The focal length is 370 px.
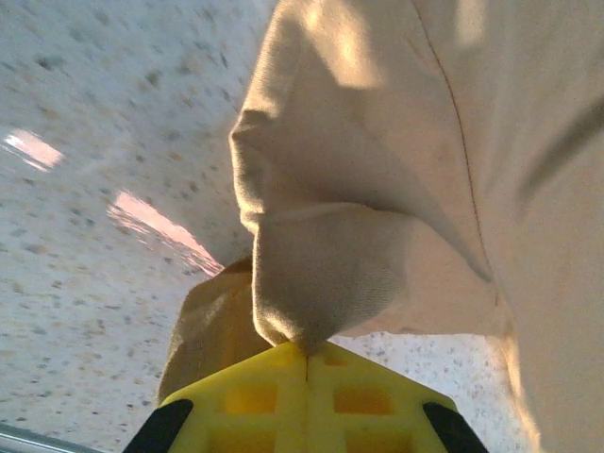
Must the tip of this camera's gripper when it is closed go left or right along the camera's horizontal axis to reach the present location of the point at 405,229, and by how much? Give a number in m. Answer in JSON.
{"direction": "right", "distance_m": 0.042}

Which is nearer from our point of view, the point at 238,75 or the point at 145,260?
the point at 238,75

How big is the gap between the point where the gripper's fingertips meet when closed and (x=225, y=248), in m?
0.058

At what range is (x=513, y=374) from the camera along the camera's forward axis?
21.4cm

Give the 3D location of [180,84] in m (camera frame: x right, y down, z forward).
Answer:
(-0.036, -0.042, 0.108)

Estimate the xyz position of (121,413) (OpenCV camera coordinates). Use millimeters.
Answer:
(-80, 84, 162)

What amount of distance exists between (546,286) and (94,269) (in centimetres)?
21.2

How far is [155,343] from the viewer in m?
0.148

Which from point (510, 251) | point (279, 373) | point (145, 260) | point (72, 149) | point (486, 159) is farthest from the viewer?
point (510, 251)

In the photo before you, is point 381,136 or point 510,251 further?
point 510,251

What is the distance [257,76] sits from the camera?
112 millimetres

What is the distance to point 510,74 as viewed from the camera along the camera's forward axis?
13.8 centimetres

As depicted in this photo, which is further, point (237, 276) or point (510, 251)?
point (510, 251)

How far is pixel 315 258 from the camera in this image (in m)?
0.131

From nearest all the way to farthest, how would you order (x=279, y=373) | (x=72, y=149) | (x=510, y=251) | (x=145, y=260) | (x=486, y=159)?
(x=279, y=373) < (x=72, y=149) < (x=145, y=260) < (x=486, y=159) < (x=510, y=251)

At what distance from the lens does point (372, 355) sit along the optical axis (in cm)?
18.0

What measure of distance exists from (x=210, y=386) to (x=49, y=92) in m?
0.092

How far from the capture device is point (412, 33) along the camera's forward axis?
0.124 metres

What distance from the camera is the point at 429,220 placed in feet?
0.520

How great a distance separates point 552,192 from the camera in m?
0.165

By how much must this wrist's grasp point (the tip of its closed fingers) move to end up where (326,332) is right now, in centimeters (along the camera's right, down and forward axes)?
(0.6, -0.4, 1.2)

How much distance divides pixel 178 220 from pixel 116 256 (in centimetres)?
2.6

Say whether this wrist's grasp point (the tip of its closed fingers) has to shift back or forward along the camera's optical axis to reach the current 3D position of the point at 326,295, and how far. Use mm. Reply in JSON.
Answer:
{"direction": "forward", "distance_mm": 26}

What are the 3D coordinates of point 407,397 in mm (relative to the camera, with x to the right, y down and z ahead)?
(19, 30, 65)

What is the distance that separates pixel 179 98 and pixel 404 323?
0.134 meters

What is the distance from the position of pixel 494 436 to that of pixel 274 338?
0.738 feet

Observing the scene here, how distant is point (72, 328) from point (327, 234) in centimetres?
10.2
